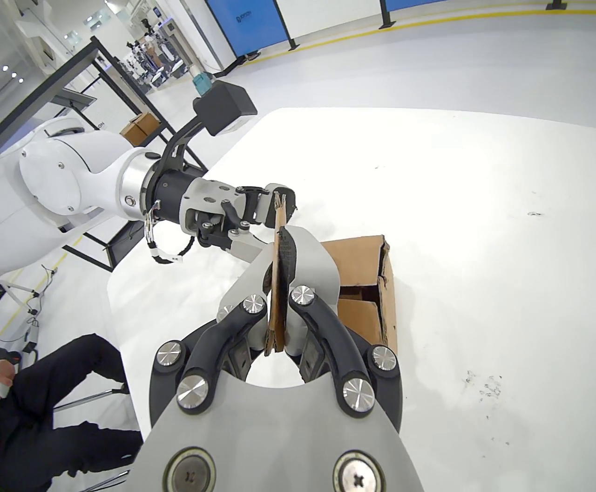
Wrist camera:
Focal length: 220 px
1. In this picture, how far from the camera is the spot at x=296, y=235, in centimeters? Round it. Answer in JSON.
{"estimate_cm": 11}
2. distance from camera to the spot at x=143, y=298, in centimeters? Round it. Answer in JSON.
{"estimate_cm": 39}
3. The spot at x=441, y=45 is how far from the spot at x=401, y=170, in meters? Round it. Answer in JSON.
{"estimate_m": 1.90}
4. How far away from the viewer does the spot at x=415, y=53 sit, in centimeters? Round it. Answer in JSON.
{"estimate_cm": 152}
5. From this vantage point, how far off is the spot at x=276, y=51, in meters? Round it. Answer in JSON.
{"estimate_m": 2.95}
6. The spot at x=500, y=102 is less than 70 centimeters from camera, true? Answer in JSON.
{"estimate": false}
